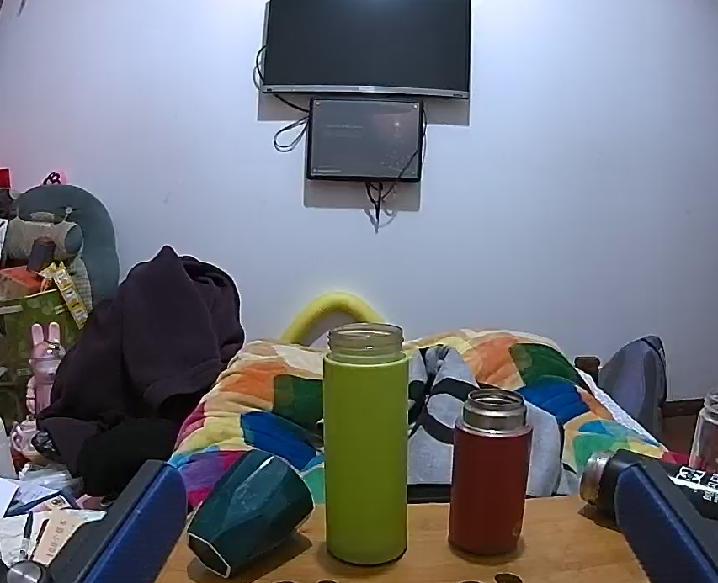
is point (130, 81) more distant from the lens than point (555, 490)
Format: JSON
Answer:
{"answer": true}
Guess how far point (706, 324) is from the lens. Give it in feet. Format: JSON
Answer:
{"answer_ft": 6.3}
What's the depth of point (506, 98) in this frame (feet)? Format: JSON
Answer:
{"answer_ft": 5.8}
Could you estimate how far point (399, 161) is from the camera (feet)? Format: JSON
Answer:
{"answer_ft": 5.7}
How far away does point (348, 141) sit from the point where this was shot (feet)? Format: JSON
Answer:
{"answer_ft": 5.7}
